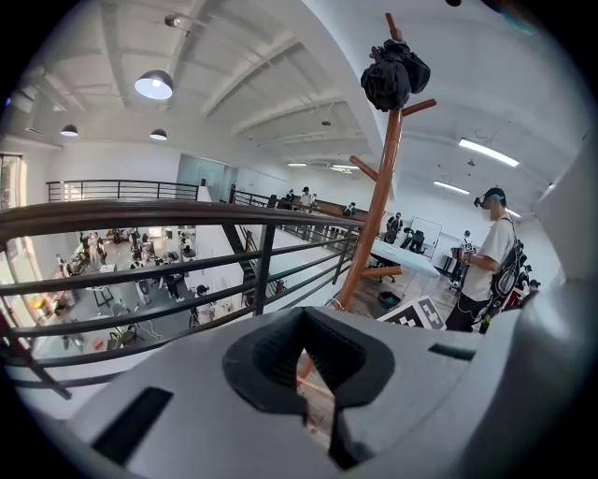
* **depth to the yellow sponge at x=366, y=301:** Yellow sponge not visible
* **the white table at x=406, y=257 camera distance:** 5.0 ft
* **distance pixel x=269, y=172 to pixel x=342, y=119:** 13.9 ft
